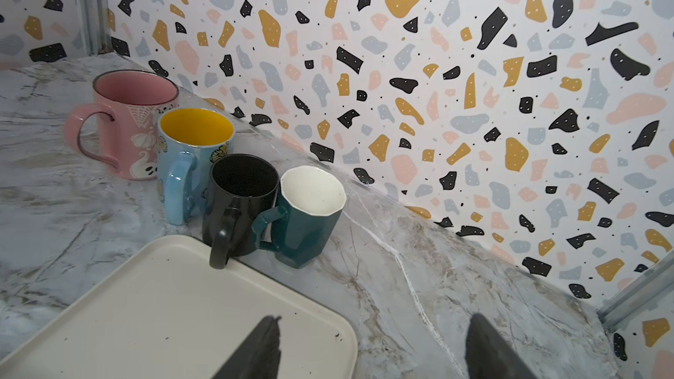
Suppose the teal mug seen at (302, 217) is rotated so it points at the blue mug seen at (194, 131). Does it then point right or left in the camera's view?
Left.
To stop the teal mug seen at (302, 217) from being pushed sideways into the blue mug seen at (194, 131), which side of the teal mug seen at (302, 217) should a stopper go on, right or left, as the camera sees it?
Left.
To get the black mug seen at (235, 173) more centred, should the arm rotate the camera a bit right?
No.
